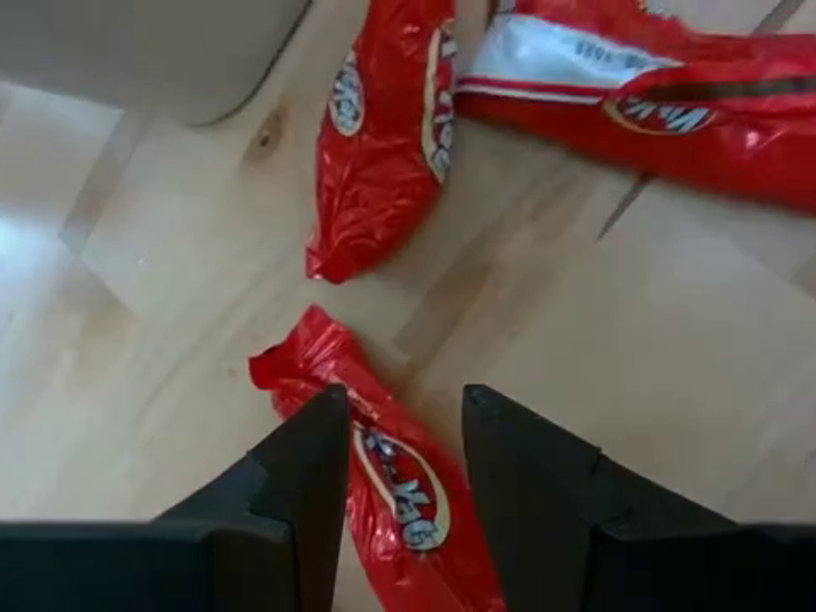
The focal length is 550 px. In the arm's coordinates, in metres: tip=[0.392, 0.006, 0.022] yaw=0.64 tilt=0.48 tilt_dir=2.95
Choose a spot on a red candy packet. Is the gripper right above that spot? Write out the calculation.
Red candy packet: at (386, 468)
Where the gripper would land: (435, 387)
Gap right in the image ≈ -0.009 m
Gap up in the image ≈ -0.017 m
Image right, in the arm's axes = (cos(yaw), sin(yaw)) = (cos(0.64), sin(0.64)) = (0.802, 0.597)
Image up, in the arm's axes = (-sin(yaw), cos(yaw)) = (-0.597, 0.802)
Move = gap right × image right + gap up × image up = -0.009 × (0.802, 0.597) + (-0.017) × (-0.597, 0.802) = (0.003, -0.019) m
New position = tip + move = (0.392, 0.006) + (0.003, -0.019) = (0.395, -0.013) m
Distance to move = √(0.003² + (-0.019)²) = 0.019 m
Lined up (within 0.02 m)? 0.019 < 0.02, so yes
